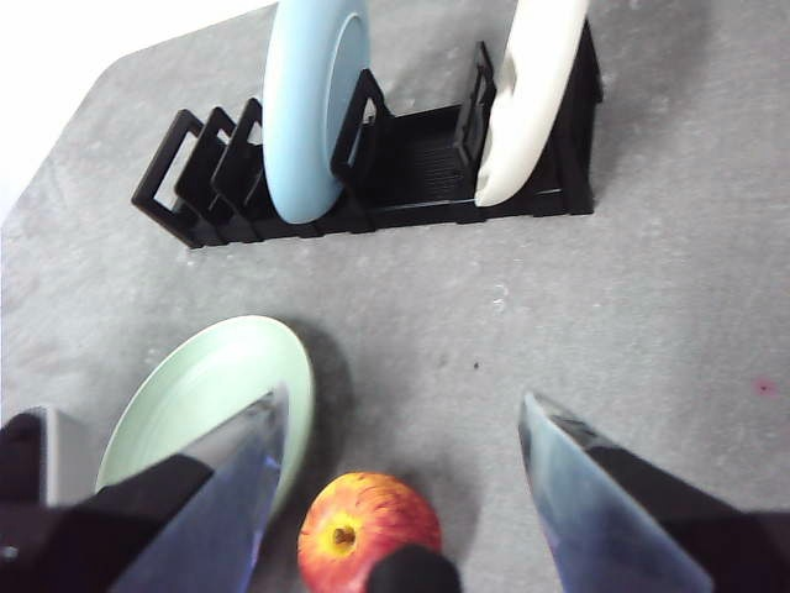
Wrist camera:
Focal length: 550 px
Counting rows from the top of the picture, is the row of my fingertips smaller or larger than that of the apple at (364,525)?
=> Smaller.
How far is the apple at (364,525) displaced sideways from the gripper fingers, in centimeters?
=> 2.0 centimeters to the left.
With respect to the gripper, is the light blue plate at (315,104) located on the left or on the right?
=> Left.
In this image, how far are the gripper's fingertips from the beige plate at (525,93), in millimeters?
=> 204 millimeters.
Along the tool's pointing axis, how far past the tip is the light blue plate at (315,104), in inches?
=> 10.2 inches.
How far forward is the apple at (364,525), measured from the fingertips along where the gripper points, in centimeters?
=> 10.2 centimeters.
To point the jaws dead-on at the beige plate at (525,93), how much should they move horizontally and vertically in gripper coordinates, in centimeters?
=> 6.1 centimeters to the right, then 6.6 centimeters up.
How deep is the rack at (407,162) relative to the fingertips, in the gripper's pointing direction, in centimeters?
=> 37.6 centimeters.
